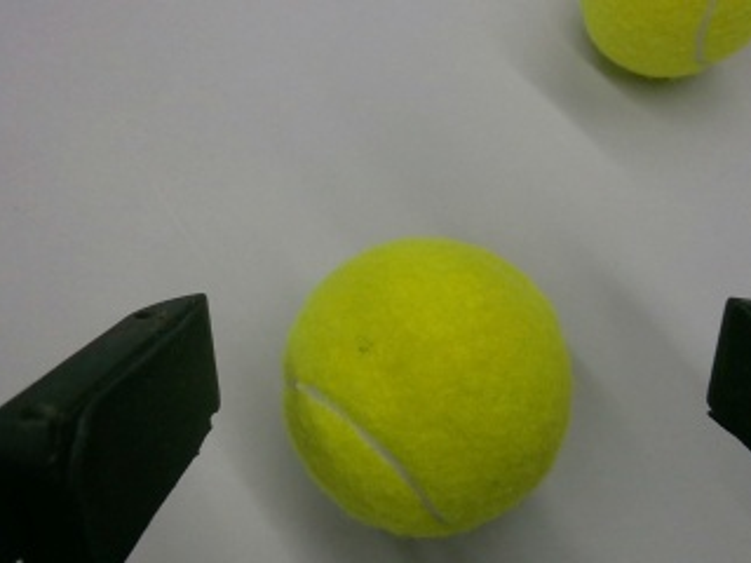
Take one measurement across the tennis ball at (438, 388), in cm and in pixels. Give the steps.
Physical span ≈ 5.7 cm
Endpoints: (285, 388), (569, 388)
Apparent span = 569 - 285 = 284 px
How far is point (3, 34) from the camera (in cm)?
19.4
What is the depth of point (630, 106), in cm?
19.5
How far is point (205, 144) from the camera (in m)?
0.180
